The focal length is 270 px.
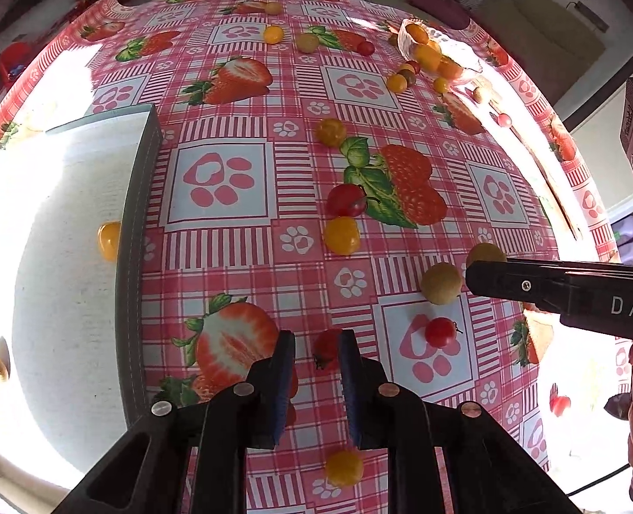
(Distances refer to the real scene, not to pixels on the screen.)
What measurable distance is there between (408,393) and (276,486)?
4.17 inches

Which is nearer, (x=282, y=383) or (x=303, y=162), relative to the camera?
(x=282, y=383)

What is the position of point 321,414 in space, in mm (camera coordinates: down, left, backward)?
(85, -3, -129)

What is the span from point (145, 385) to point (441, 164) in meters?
0.273

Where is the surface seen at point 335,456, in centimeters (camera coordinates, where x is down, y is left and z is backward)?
(10.7, -1.0, -11.6)

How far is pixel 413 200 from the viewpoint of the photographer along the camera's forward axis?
190 millimetres

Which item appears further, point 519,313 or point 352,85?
point 352,85

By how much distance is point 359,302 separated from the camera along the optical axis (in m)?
0.155

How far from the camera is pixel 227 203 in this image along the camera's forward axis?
16.0 centimetres

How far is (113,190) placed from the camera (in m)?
0.143

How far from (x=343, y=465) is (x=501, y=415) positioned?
0.135 metres

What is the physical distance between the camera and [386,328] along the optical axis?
15.2 centimetres

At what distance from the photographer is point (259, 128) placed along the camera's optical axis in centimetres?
18.6

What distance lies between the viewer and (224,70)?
20.5 cm

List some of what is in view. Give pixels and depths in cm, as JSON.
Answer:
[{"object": "yellow tomato", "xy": [343, 467], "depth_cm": 10.9}, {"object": "small red tomato", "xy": [327, 354], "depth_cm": 14.1}, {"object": "orange fruit", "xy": [109, 240], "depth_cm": 11.5}]

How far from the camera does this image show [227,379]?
0.126 metres

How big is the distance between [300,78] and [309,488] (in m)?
0.320

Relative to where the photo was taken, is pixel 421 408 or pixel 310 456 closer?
pixel 421 408
